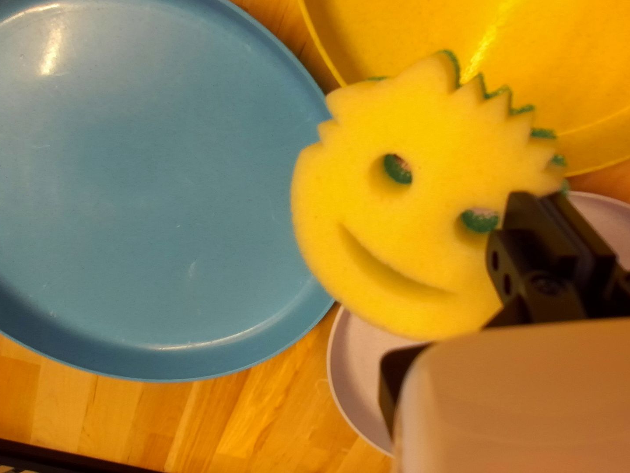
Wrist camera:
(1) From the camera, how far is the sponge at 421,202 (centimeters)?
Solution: Approximately 15.0 cm
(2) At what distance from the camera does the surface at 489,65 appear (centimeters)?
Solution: Approximately 23.5 cm
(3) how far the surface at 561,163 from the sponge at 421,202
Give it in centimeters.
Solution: Approximately 4.7 cm
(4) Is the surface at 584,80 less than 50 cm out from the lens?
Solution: Yes
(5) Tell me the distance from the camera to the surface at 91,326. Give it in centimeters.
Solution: Approximately 32.5 cm
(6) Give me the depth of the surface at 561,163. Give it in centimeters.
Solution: Approximately 14.5 cm
